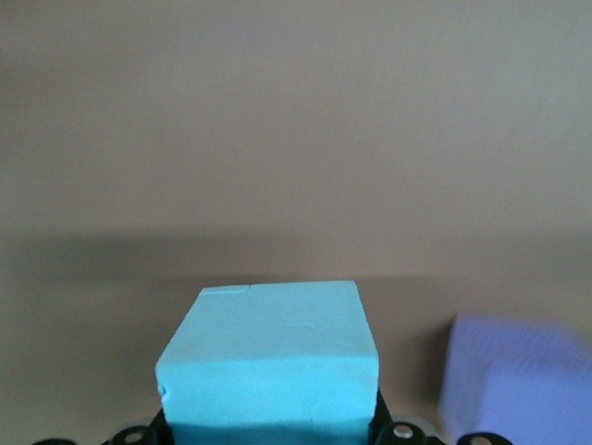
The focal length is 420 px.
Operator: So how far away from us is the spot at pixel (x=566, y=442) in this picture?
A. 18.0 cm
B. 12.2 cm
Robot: A
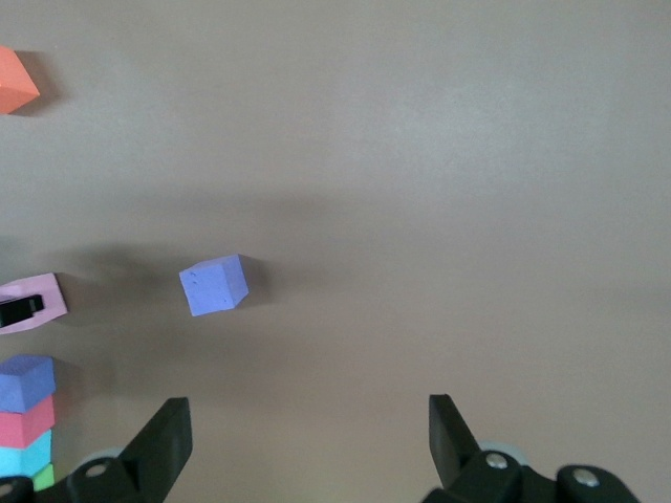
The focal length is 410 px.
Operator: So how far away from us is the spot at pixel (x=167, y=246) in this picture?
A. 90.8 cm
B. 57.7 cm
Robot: B
